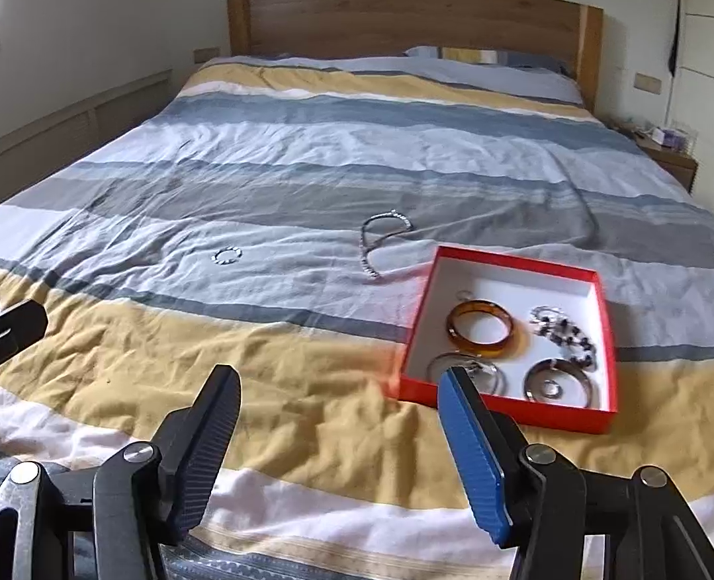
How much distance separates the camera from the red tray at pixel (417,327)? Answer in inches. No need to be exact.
About 16 inches.
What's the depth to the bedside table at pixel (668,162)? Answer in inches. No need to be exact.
About 55 inches.
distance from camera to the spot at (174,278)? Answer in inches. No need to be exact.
About 19 inches.
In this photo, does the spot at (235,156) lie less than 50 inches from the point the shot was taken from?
Yes.
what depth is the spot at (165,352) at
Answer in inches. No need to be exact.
About 15 inches.
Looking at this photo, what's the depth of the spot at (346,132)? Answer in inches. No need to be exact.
About 39 inches.
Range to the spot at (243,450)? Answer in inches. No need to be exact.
About 12 inches.
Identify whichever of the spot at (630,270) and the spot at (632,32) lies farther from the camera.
The spot at (632,32).
